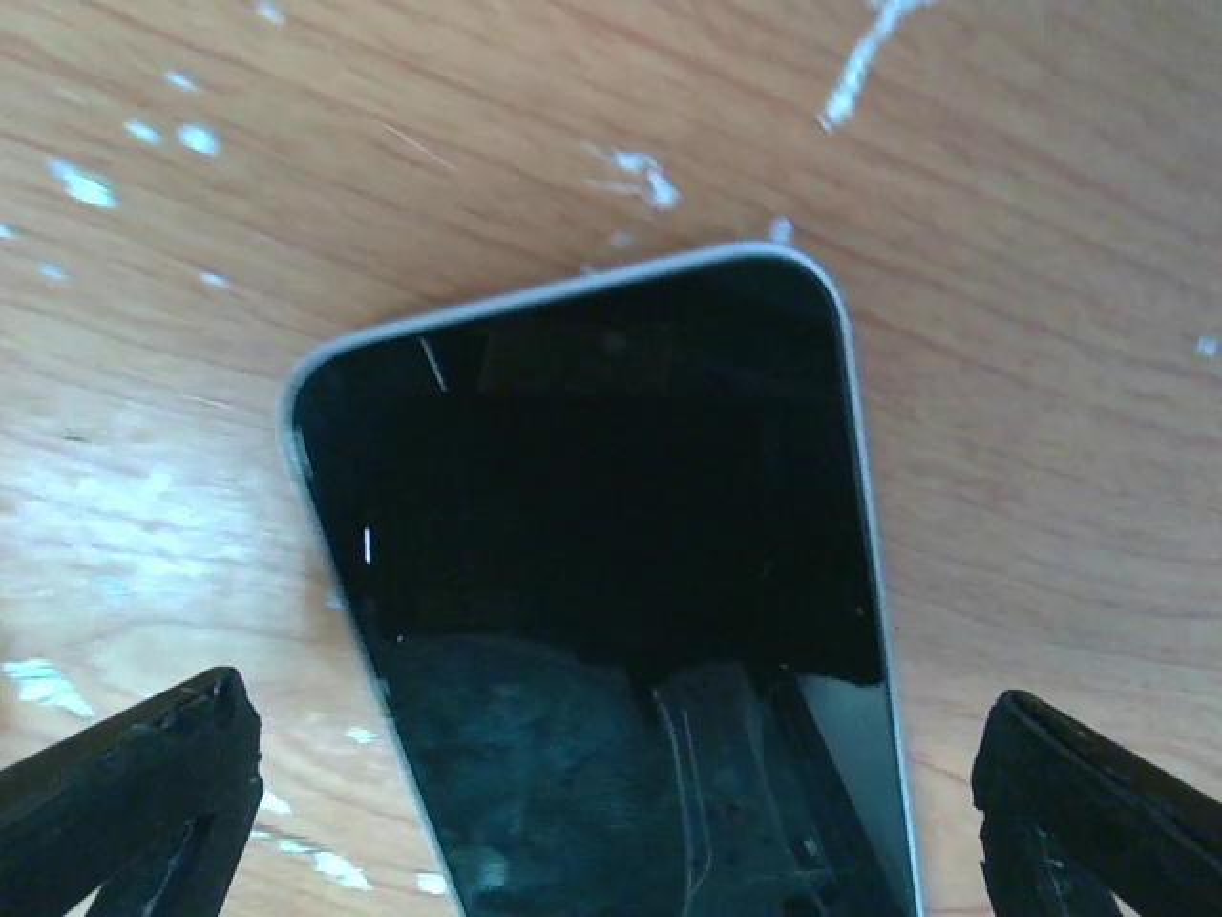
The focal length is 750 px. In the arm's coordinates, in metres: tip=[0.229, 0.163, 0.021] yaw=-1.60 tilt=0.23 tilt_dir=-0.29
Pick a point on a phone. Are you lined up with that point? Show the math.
Phone: pixel (587, 488)
Going straight down, the gripper lands at: (618, 673)
Error right in the picture ≈ -0.004 m
Error up in the picture ≈ 0.027 m
Picture right, in the arm's axes = (cos(yaw), sin(yaw)) = (cos(-1.60), sin(-1.60)) = (-0.029, -1.000)
Picture up, in the arm's axes = (-sin(yaw), cos(yaw)) = (1.000, -0.029)
Move = error right · picture right + error up · picture up = -0.004 · (-0.029, -1.000) + 0.027 · (1.000, -0.029) = (0.027, 0.003) m
Goal = tip + move = (0.229, 0.163) + (0.027, 0.003) = (0.256, 0.166) m
Distance to move = √(0.027² + 0.003²) = 0.027 m
Lined up (within 0.02 m)? 0.027 ≥ 0.02, so no
